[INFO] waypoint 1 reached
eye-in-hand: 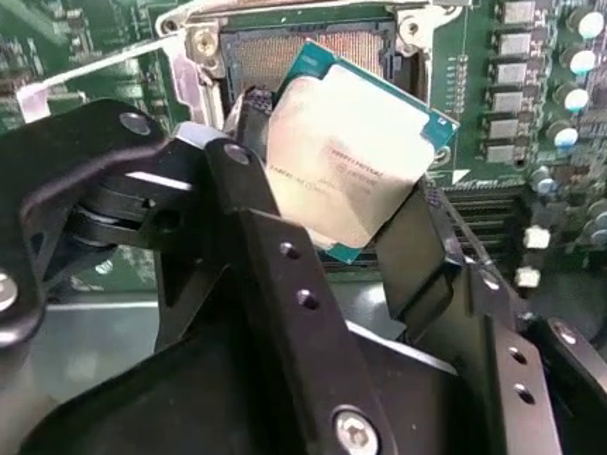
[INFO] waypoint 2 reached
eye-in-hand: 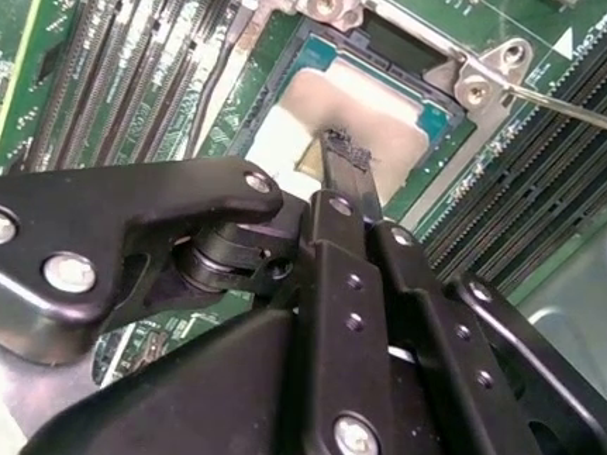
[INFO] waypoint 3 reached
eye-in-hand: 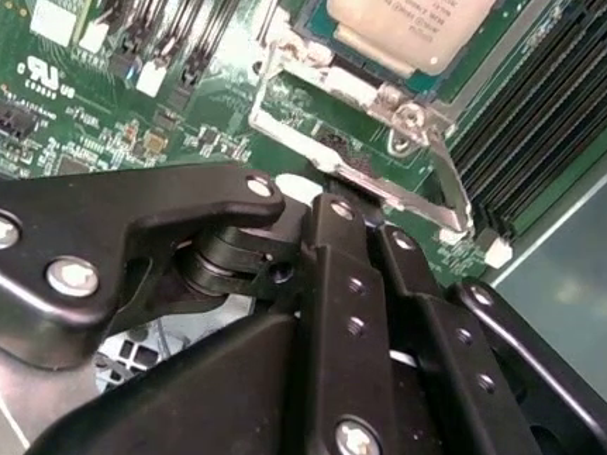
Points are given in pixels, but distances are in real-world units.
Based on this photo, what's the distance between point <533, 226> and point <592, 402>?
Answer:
about 0.118 metres
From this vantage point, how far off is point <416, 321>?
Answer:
about 0.104 metres
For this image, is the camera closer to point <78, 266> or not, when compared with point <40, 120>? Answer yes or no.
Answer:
yes
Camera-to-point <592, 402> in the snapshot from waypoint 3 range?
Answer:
about 0.106 metres
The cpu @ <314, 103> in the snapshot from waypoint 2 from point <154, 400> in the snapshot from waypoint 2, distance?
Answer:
about 0.102 metres
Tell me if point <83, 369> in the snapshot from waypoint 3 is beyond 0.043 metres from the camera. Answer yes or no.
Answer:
yes
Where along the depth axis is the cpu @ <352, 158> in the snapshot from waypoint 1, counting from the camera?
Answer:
about 0.149 metres
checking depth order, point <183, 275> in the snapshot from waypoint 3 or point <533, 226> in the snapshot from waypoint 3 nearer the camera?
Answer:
point <183, 275> in the snapshot from waypoint 3
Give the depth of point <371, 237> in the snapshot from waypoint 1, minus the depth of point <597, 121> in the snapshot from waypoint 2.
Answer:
0.046 metres
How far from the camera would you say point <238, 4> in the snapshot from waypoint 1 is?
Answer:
about 0.182 metres
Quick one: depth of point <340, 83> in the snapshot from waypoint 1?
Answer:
about 0.141 metres
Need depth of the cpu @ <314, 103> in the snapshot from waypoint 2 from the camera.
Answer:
about 0.148 metres
